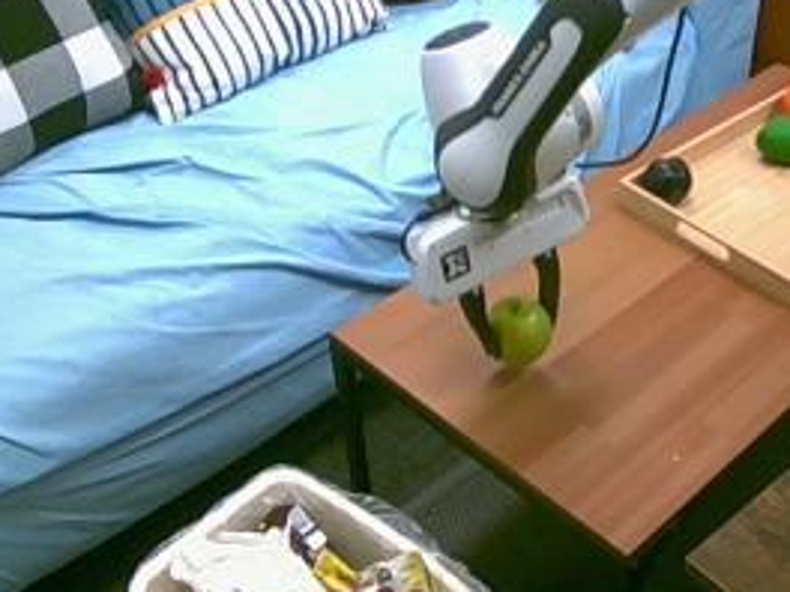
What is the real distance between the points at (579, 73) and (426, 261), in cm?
30.3
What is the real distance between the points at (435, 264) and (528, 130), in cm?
23.8
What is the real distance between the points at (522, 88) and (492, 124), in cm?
4.6
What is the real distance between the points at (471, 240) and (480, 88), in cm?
16.5
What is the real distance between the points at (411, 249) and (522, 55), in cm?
28.4
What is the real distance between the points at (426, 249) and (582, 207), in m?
0.183
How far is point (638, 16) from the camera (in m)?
0.931
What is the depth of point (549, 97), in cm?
96.6
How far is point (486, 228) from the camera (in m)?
1.193
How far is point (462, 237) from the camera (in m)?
1.176
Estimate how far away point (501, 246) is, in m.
1.207
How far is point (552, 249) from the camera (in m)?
1.255
